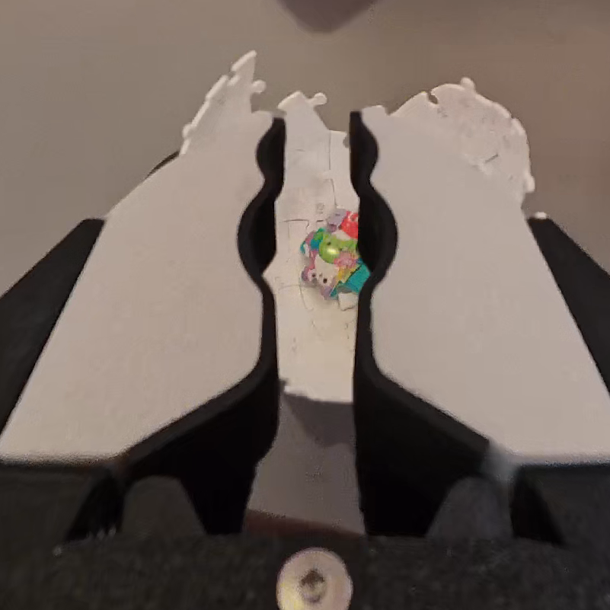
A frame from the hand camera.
**Checking: how far is pixel <509, 163> from my camera right now in inches? Return JSON.**
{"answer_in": 8.2}

**Please report the distance between the lens and pixel <534, 428>. I need it in inches. Return JSON.**
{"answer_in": 2.7}

**How far away from the viewer does pixel <108, 268> sit in inches? Return JSON.**
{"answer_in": 3.4}

**how far behind pixel <145, 383>, depth-wise, is pixel <39, 46> in inches? Return JSON.**
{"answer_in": 10.6}

**what's the real distance pixel <39, 46> to pixel <534, 428>
I need it in inches. Return JSON.**
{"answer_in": 14.6}

